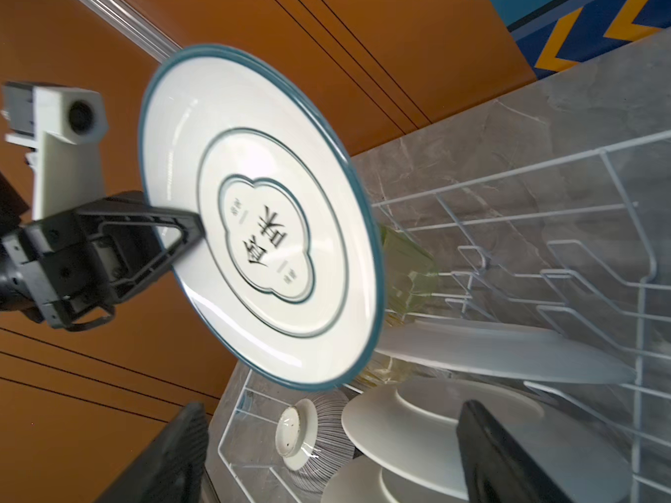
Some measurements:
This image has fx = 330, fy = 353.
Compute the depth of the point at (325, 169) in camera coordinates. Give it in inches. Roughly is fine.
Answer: approx. 5 in
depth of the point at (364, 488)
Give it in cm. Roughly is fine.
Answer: approx. 24 cm
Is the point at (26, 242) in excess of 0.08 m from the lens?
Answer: yes
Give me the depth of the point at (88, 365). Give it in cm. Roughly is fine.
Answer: approx. 70 cm
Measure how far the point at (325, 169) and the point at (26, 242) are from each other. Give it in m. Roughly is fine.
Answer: approx. 0.20 m
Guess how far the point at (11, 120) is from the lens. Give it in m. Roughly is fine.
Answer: approx. 0.21 m
